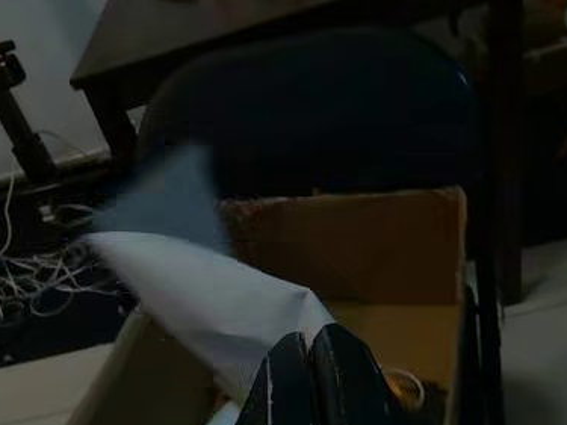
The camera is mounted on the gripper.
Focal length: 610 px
The paper seen at column 209, row 304 has a depth from the camera of 12.2 centimetres.
As far as I can tell, pixel column 449, row 242 is 65.6 centimetres from the camera.
Along the camera's viewing axis, pixel column 250, row 406 is 8.4 centimetres out.
